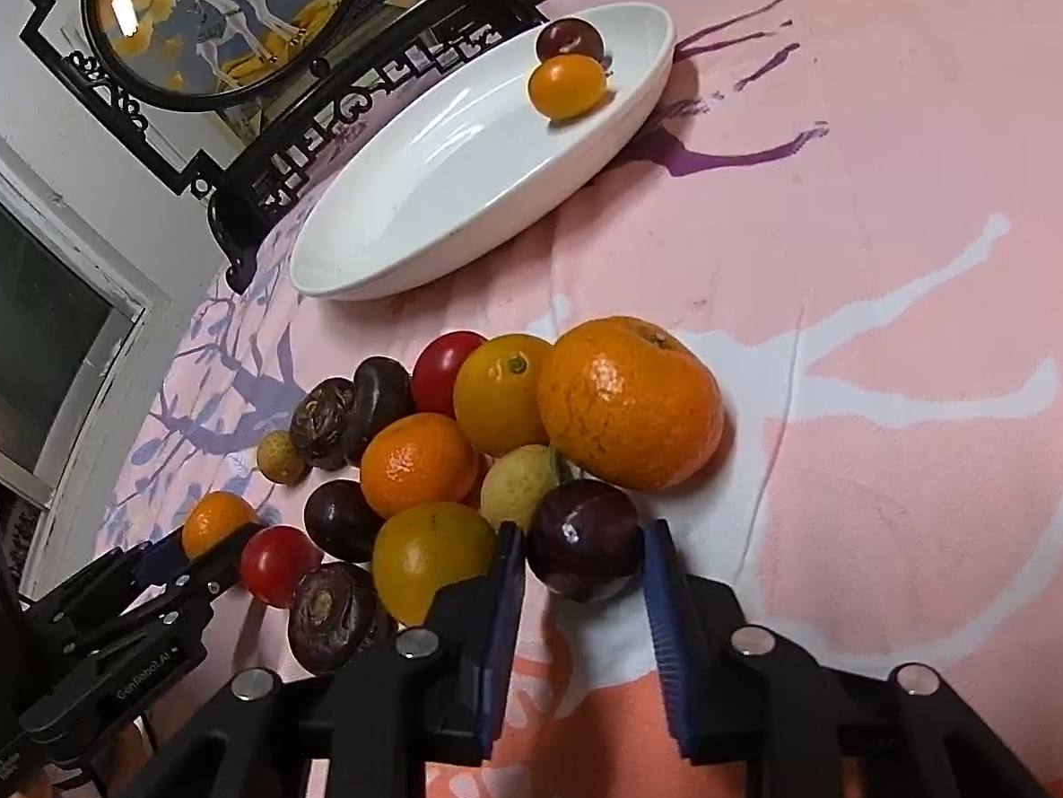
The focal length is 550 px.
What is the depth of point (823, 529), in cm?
11.3
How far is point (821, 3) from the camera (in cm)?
24.0
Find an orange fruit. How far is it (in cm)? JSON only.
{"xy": [630, 406], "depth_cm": 11.5}
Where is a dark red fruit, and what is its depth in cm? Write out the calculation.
Position in the image: (585, 539)
Endpoints: (569, 598), (604, 483)
Size in pixels = sqrt((604 - 569)^2 + (598 - 483)^2) = 120 px
Physical size ≈ 2.7 cm
Distance from the camera = focal length * physical size / size in pixels = 550 * 2.7 / 120 = 12.4 cm
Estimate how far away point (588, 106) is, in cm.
25.6
